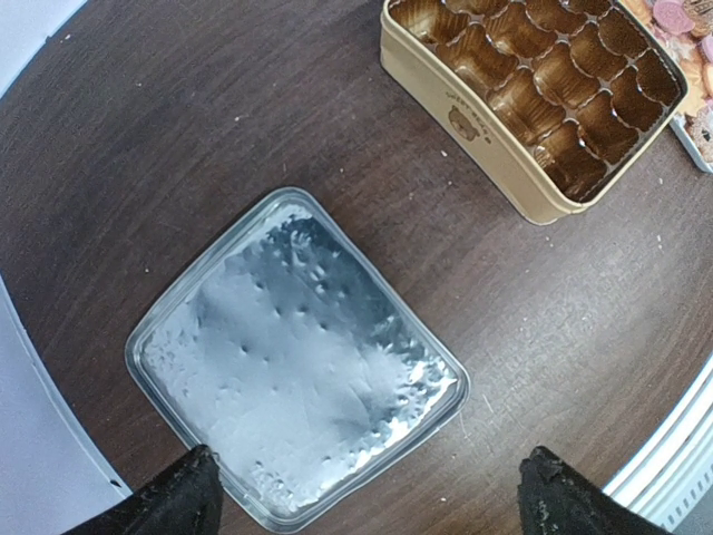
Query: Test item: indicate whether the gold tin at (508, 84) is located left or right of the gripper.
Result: right
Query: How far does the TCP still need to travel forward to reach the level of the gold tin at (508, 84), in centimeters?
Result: 17.7 cm
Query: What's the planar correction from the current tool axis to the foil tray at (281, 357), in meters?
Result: 0.059 m left / 0.059 m down
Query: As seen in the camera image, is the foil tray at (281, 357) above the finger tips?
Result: yes
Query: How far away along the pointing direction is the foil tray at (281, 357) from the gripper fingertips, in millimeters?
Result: 135 mm
